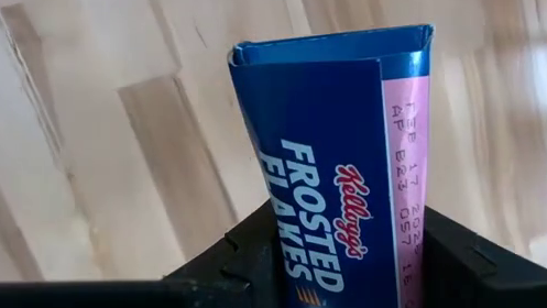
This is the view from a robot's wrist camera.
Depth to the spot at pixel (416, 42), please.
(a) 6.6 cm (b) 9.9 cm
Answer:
a
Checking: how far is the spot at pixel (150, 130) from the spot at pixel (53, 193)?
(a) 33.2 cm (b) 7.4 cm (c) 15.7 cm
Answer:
b
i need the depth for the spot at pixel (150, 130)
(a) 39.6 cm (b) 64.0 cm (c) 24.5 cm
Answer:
c
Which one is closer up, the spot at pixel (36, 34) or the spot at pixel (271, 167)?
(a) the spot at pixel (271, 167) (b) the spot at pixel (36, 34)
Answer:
a
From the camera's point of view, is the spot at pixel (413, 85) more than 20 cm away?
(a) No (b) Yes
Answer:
a
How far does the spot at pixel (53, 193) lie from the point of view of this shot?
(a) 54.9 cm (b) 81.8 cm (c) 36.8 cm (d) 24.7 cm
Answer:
d
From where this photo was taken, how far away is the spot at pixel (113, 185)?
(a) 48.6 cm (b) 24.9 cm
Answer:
b
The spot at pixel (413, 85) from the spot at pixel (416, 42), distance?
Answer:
0.9 cm
